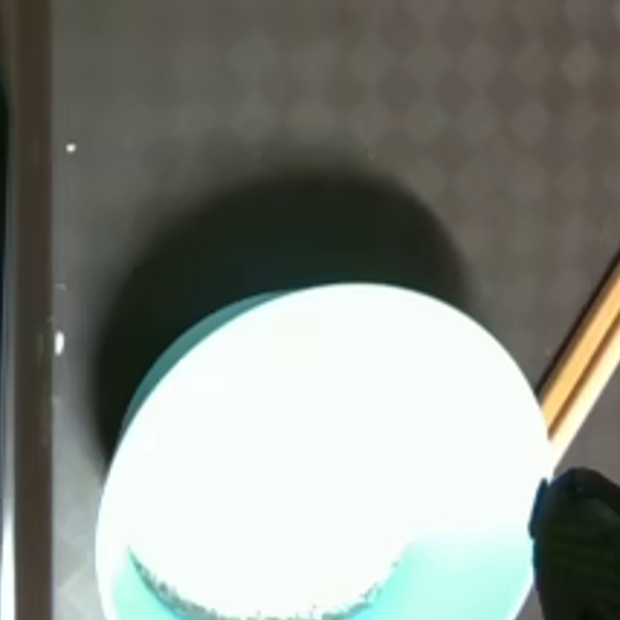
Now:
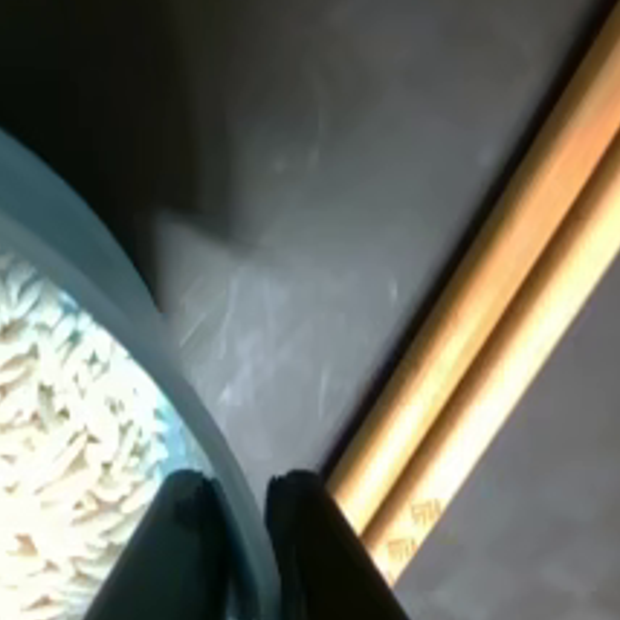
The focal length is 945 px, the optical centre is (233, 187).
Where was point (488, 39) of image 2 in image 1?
[547, 312]
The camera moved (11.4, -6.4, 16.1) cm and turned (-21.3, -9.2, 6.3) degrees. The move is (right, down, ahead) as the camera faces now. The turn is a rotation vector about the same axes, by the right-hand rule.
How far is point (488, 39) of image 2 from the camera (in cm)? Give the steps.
Match in image 1: (547, 312)
Lens distortion: small
Without the rotation = (547, 312) rotated by (21.3, 9.2, -6.3) degrees = (733, -97)
Shift in x = 733 − 488 = 245 px
Pixels from centre = 733 − 233 = 500 px
Depth = (focal length × move right − pixels from centre × move ahead) / shift = (945 × 11.4 − 500 × 16.1) / 245 = (10773 − 8050) / 245 = 2723 / 245 = 11.1 cm
